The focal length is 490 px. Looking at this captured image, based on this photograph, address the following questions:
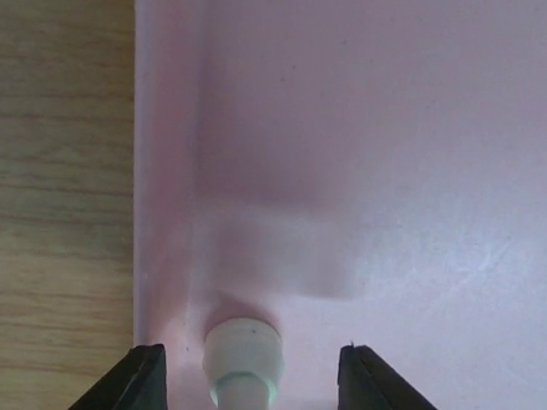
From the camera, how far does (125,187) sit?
9.8cm

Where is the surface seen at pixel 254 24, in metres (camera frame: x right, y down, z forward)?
(-0.003, -0.031, 0.083)

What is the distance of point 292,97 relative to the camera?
0.291 ft

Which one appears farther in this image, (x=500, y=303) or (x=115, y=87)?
(x=500, y=303)

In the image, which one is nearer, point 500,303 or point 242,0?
point 242,0

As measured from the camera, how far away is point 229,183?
96 mm

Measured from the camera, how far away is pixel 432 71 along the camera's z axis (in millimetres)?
88

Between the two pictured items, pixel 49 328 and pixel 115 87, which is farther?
pixel 49 328

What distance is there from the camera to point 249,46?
85 millimetres

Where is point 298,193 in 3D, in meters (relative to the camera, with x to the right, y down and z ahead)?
(0.005, -0.002, 0.097)

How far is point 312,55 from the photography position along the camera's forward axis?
8.6 centimetres

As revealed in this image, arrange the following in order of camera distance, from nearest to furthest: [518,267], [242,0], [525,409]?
[242,0], [518,267], [525,409]

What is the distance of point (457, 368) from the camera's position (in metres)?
0.120

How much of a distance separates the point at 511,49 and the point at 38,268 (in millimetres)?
105

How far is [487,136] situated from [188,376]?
3.39 inches

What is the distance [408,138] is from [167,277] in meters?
0.057

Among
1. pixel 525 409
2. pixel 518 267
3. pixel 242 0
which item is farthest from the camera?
pixel 525 409

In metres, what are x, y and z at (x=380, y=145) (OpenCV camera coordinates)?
(0.020, -0.011, 0.093)

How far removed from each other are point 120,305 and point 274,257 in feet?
0.128

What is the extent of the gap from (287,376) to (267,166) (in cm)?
5.6

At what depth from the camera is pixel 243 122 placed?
0.297 feet

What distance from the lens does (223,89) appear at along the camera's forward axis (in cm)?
8.8
